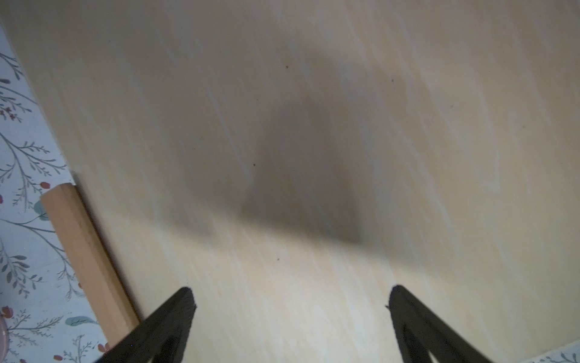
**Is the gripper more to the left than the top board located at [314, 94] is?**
Yes

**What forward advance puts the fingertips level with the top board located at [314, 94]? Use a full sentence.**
The top board located at [314, 94] lies ahead of the gripper tips, along the gripper axis, by 6.1 cm.

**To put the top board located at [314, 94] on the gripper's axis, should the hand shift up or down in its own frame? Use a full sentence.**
In the tool frame, the vertical direction toward the top board located at [314, 94] is up.

